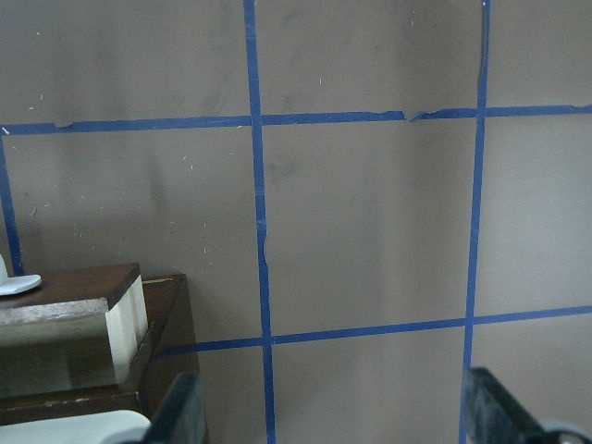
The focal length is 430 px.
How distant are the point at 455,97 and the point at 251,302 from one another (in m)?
0.306

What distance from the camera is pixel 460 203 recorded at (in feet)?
1.555

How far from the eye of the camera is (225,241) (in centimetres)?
44.9

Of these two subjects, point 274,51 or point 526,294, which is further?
point 526,294

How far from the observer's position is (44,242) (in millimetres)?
426

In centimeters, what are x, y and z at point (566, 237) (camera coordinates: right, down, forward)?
(31.5, 1.6, 50.0)

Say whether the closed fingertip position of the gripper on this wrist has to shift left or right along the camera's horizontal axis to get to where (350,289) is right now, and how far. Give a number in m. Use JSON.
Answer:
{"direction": "right", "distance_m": 0.047}

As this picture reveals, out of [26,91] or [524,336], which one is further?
[524,336]

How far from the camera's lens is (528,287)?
0.508 metres

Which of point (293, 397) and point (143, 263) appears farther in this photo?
point (293, 397)

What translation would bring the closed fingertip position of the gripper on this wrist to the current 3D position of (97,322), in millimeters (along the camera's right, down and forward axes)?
(-140, 6, 115)

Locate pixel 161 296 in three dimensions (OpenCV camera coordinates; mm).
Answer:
(-126, 67, 397)

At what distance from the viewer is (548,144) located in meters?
0.473

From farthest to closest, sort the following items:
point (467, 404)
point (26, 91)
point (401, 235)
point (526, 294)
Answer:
point (526, 294) > point (401, 235) > point (26, 91) > point (467, 404)

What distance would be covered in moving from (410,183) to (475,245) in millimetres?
109

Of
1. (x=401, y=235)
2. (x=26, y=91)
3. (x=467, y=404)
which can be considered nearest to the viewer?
(x=467, y=404)

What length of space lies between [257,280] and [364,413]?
21.5cm

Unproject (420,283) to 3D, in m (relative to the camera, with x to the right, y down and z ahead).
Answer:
(0.140, 0.068, 0.488)

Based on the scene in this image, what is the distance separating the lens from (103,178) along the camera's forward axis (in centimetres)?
42.0

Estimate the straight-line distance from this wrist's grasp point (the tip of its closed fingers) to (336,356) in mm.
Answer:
349

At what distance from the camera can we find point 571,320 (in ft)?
1.726

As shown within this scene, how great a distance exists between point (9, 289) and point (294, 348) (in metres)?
0.288

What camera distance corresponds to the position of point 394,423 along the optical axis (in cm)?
52.4

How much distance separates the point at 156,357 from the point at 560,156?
46.2 centimetres

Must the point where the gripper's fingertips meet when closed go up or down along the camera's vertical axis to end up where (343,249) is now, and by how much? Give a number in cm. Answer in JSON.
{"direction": "up", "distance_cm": 3.0}

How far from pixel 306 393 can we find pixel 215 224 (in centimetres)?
22.6

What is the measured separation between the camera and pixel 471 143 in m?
0.461
